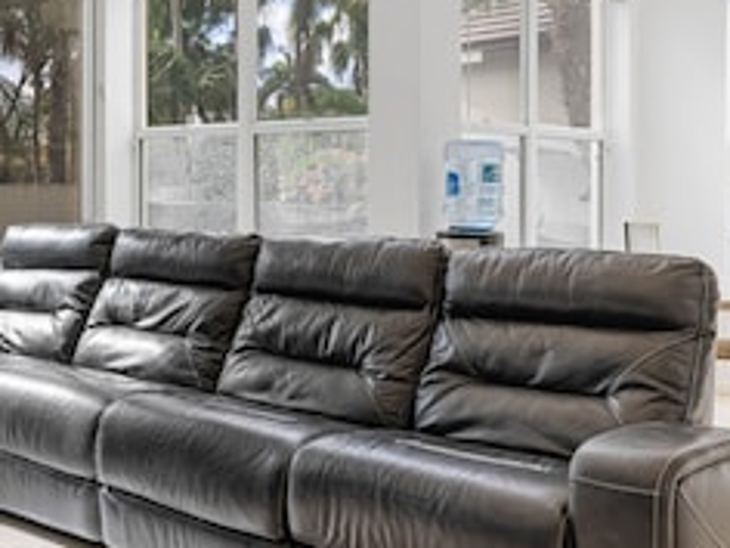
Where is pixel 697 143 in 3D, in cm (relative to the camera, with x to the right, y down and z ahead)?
(195, -80, 677)

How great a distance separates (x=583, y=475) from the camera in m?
2.43

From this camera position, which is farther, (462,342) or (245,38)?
(245,38)

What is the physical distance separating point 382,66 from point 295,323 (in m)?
1.96

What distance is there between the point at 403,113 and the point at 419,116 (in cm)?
9

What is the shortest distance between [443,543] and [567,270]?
0.93m

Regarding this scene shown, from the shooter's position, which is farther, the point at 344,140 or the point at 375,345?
the point at 344,140

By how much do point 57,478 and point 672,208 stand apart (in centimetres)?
456

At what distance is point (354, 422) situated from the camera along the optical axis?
332cm

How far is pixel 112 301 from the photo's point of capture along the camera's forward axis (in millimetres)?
4161

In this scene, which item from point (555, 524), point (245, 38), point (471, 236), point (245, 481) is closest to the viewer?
point (555, 524)

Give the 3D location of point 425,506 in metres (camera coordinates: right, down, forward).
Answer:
(0.13, 0.53, 2.63)

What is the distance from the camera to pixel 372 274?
351cm

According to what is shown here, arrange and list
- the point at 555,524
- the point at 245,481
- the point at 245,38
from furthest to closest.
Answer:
the point at 245,38, the point at 245,481, the point at 555,524

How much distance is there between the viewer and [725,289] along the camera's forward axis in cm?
705

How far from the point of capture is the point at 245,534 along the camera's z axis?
300cm

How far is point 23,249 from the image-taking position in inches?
182

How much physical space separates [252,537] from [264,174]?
124 inches

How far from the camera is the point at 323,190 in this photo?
5627mm

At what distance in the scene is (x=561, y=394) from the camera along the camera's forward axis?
120 inches

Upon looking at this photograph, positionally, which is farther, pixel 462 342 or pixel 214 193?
pixel 214 193

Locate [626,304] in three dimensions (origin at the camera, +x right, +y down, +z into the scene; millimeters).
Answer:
(682, 72, 3044)

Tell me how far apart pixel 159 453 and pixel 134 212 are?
3477mm
